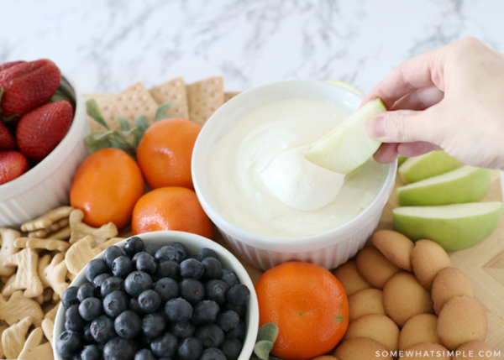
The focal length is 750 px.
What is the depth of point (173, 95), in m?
0.706
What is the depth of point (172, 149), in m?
0.617
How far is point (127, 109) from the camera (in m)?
0.695
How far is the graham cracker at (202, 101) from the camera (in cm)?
70.8
